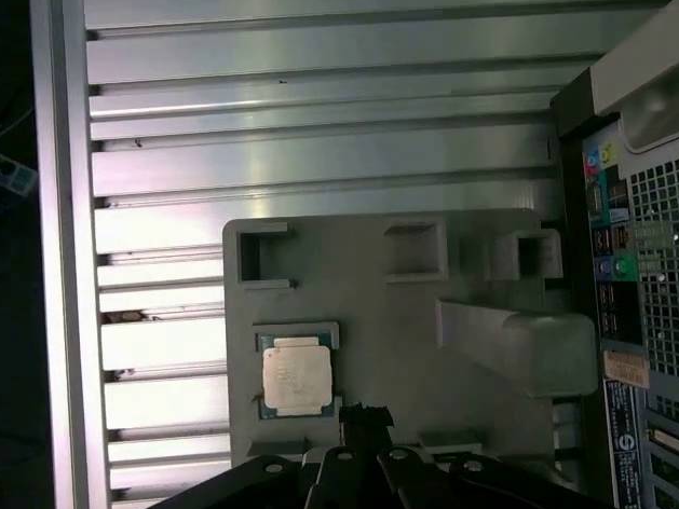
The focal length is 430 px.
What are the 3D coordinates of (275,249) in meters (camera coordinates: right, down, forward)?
(-0.043, -0.003, 0.288)

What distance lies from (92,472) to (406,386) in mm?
219

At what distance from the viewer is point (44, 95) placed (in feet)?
0.967

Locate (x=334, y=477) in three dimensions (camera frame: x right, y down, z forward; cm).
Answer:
(-0.1, 5.2, 9.8)

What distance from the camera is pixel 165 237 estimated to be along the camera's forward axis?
293 millimetres

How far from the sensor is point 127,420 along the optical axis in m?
0.285

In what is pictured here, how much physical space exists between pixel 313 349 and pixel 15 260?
114.7 centimetres

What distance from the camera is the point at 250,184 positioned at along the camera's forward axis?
0.296 m

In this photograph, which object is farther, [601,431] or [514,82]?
[514,82]

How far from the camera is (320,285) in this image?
28.7 cm

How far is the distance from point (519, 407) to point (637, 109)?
0.196 m

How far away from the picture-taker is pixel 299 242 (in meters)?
0.289

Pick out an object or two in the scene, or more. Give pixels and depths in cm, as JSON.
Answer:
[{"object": "cpu", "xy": [297, 376], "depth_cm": 26.9}]

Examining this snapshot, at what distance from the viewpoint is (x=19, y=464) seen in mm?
1071

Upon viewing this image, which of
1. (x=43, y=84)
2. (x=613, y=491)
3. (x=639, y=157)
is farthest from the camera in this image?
(x=43, y=84)

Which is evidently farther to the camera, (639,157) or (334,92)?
(334,92)

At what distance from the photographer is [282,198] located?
11.66 inches

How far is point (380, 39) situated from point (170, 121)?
159 millimetres
